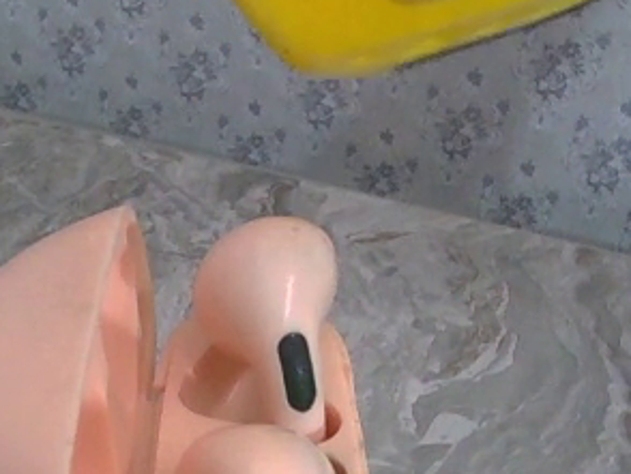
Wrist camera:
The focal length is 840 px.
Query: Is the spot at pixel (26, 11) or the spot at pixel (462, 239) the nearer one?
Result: spot at pixel (462, 239)
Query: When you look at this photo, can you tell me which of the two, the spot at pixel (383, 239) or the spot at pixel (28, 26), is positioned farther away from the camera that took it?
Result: spot at pixel (28, 26)
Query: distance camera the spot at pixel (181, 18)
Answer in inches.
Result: 26.7
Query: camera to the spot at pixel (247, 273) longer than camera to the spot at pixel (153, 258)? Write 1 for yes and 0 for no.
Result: 0
